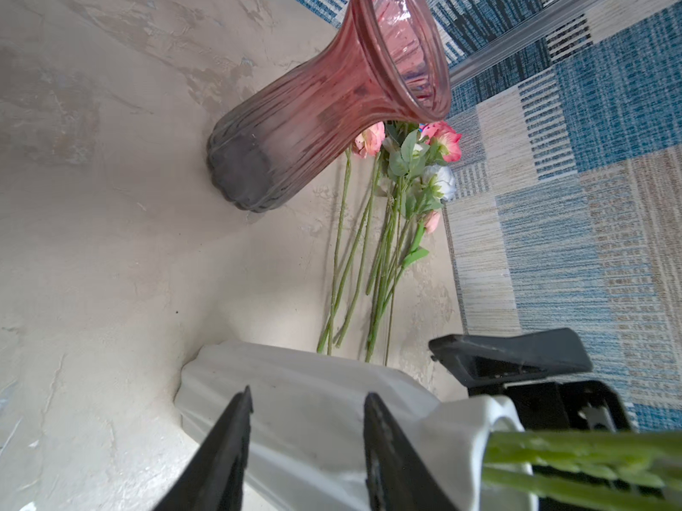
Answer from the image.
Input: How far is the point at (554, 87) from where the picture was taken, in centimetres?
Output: 62.8
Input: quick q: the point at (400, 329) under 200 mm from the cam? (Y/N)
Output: N
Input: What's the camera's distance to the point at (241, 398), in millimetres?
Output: 86
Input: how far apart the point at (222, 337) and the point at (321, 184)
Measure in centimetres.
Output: 24.0
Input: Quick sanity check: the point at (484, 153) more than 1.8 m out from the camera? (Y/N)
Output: N
